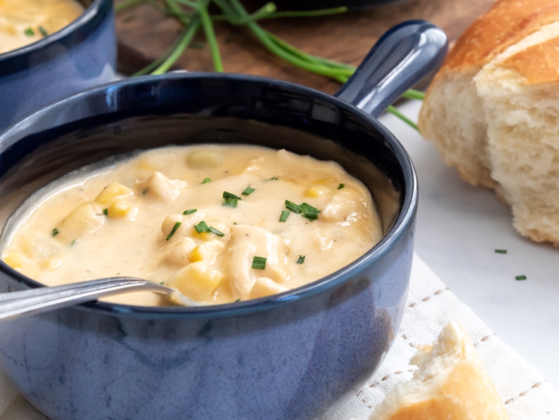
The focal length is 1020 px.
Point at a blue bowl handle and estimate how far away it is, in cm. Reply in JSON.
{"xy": [395, 65], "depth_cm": 35.4}
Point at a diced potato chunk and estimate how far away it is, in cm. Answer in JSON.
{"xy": [196, 280], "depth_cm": 28.3}
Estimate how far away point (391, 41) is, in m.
0.360
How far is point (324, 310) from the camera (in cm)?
25.8
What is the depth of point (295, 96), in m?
0.332
